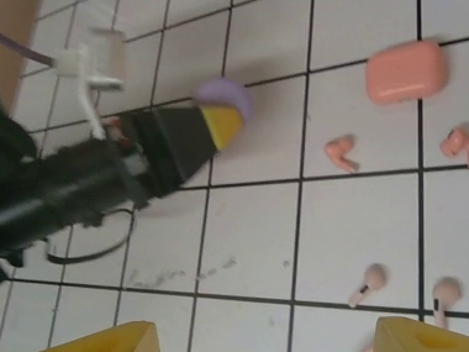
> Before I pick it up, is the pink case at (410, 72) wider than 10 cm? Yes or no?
No.
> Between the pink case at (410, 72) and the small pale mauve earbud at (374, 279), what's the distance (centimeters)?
15.4 cm
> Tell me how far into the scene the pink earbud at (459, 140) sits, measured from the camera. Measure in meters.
Roughly 0.336 m from the viewpoint.
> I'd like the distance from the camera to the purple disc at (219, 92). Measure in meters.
I'd say 0.385 m.
